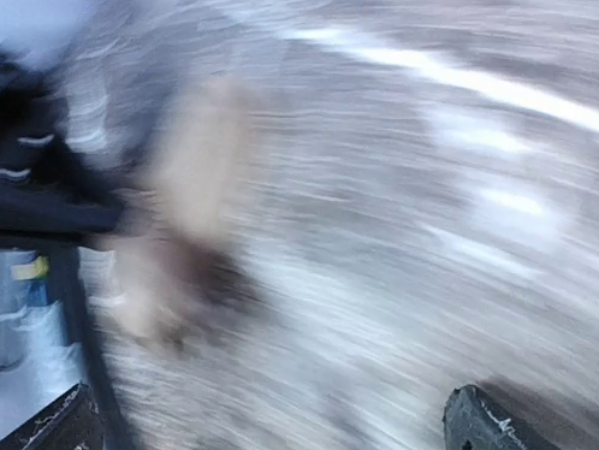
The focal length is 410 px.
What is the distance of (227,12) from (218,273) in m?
0.135

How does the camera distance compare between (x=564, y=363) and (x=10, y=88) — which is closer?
(x=564, y=363)

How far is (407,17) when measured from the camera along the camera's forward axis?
134 mm

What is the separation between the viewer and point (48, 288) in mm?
261

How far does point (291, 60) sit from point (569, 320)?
0.455 ft

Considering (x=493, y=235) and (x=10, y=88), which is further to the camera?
(x=10, y=88)

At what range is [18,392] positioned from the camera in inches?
10.79

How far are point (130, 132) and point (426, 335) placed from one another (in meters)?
0.197

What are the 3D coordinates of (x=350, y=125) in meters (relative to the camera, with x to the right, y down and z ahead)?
(0.018, -0.034, 0.140)

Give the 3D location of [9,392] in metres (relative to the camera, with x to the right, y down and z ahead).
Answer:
(-0.261, 0.157, 0.289)

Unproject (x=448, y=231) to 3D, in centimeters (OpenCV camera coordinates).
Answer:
(4.3, 0.2, 11.4)

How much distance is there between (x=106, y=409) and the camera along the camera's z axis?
19.2 centimetres

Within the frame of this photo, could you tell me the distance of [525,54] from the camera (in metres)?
0.107

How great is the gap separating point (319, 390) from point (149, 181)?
136 millimetres

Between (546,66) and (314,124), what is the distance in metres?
0.084

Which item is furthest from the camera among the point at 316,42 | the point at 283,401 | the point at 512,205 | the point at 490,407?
the point at 316,42

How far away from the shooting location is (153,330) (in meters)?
0.180

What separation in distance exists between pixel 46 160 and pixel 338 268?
156 millimetres

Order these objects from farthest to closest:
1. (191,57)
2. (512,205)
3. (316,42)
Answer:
(191,57) → (316,42) → (512,205)

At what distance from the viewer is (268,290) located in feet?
0.482

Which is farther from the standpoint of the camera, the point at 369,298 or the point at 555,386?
the point at 369,298

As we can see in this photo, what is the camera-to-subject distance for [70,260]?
0.247 m

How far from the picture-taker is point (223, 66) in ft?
0.612
